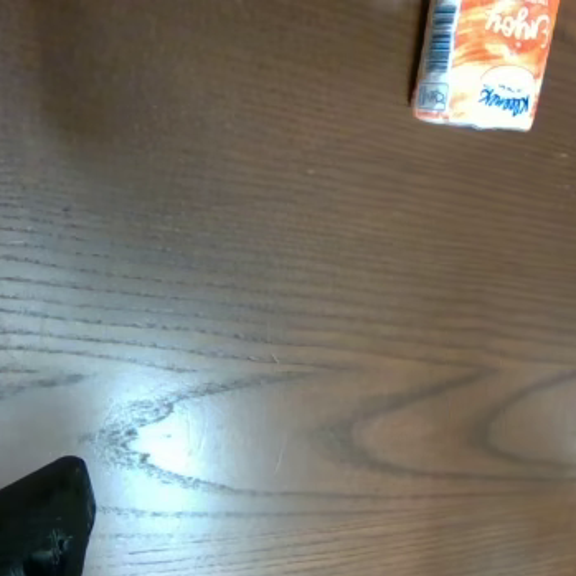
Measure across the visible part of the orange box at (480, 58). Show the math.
True size ≈ 5.2 cm
Endpoints: (424, 48), (543, 70)
Size in the image = √((543 - 424)² + (70 - 48)²) = 121 px
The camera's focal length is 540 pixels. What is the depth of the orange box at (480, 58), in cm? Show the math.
Distance from the camera = focal length · true size / size in the image = 540 · 5.2 / 121 = 23.2 cm
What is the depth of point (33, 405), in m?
0.227
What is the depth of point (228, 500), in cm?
28.2
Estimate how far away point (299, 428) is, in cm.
28.6
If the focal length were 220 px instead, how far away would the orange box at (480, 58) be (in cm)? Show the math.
Distance from the camera = focal length · true size / size in the image = 220 · 5.2 / 121 = 9.5 cm
